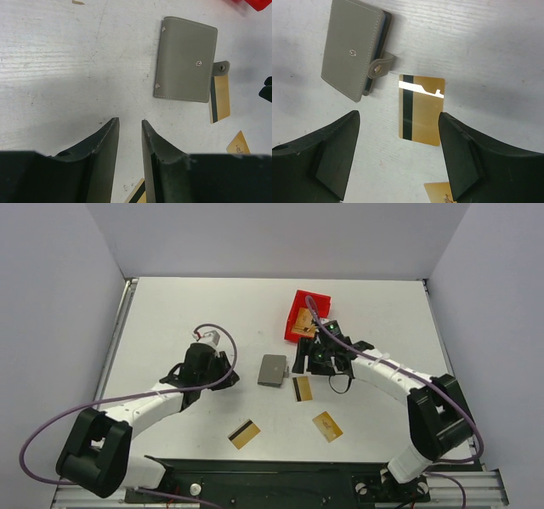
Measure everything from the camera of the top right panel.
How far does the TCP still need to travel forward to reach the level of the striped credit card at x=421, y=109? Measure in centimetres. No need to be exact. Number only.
4
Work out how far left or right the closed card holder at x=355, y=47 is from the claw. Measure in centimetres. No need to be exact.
5 left
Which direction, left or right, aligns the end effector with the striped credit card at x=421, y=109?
right
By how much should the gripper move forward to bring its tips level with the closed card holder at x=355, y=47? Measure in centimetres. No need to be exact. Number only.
8
